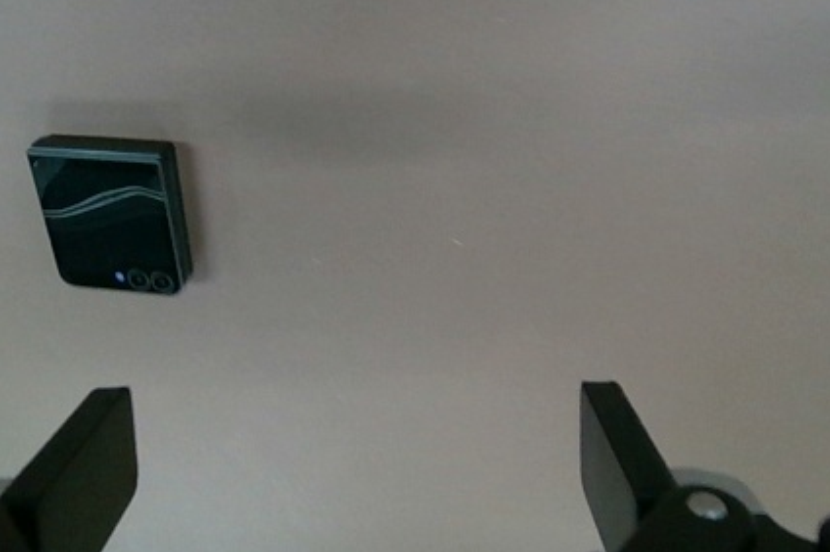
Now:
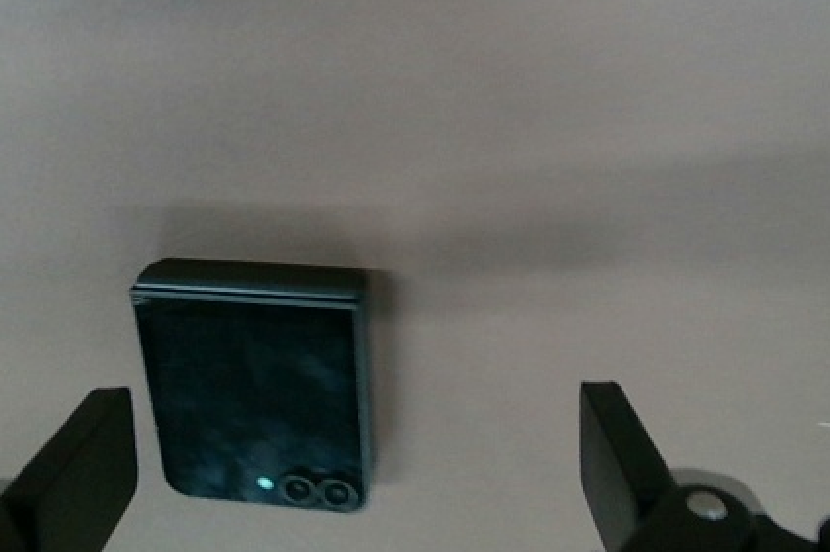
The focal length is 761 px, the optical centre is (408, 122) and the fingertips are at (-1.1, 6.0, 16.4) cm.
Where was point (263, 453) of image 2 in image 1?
[116, 255]
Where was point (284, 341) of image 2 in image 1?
[121, 184]
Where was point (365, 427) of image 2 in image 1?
[173, 238]
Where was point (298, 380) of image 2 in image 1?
[133, 209]
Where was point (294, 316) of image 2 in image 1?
[129, 167]
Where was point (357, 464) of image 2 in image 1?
[172, 262]
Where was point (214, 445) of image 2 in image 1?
[88, 251]
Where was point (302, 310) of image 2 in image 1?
[133, 164]
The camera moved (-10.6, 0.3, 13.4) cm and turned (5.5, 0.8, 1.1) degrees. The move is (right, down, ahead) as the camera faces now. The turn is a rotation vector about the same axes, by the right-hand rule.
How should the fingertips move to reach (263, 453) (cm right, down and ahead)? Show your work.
Match in image 1: (116, 255)
Lens distortion: small
Without the rotation = (116, 255) rotated by (-5.5, -0.8, -1.1) degrees = (100, 339)
Shift in x = 100 − 263 = -163 px
Pixels from centre = 100 − 408 = -308 px
Depth = (focal length × move right − pixels from centre × move ahead) ÷ shift = (761 × (-10.6) − (-308) × 13.4) ÷ (-163) = (-8066.6 − (-4127.2)) ÷ (-163) = -3939.4 ÷ (-163) = 24.2 cm
Right of the camera = (x − centre x) × depth ÷ focal length = (263 − 408) × 24.2 ÷ 761 = -4.6 cm
Down from the camera = (y − centre y) × depth ÷ focal length = (453 − 122) × 24.2 ÷ 761 = 10.5 cm
Offset = (right, down, depth) − fingertips = (-4.6, 10.5, 24.2) − (-1.1, 6.0, 16.4) = (-3.5, 4.5, 7.8) cm
Is that point where the fingertips would close? no
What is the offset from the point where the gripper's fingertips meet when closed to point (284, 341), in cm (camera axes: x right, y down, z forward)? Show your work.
Match in image 1: (121, 184)
Lens distortion: small
Without the rotation = (121, 184) rotated by (-5.5, -0.8, -1.1) degrees = (107, 265)
Shift in x = 107 − 284 = -177 px
Pixels from centre = 107 − 408 = -301 px
Depth = (focal length × move right − pixels from centre × move ahead) ÷ shift = (761 × (-10.6) − (-301) × 13.4) ÷ (-177) = (-8066.6 − (-4033.4)) ÷ (-177) = -4033.2 ÷ (-177) = 22.8 cm
Right of the camera = (x − centre x) × depth ÷ focal length = (284 − 408) × 22.8 ÷ 761 = -3.7 cm
Down from the camera = (y − centre y) × depth ÷ focal length = (341 − 122) × 22.8 ÷ 761 = 6.6 cm
Offset = (right, down, depth) − fingertips = (-3.7, 6.6, 22.8) − (-1.1, 6.0, 16.4) = (-2.6, 0.6, 6.4) cm
Is that point where the fingertips would close? no
